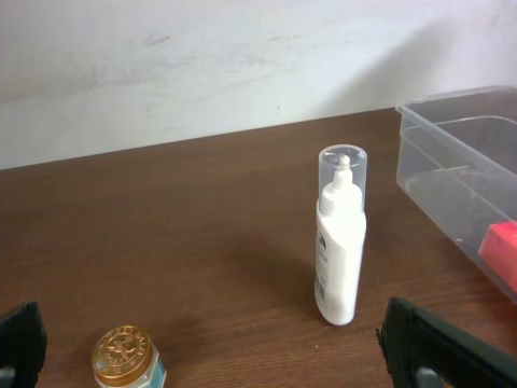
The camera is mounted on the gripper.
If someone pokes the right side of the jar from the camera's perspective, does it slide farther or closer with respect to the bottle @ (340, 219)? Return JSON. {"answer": "farther"}
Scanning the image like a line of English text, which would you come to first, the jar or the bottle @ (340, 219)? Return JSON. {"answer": "the jar"}
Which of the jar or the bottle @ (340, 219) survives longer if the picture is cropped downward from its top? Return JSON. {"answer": "the jar"}
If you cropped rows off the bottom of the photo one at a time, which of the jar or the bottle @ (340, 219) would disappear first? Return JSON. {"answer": "the jar"}
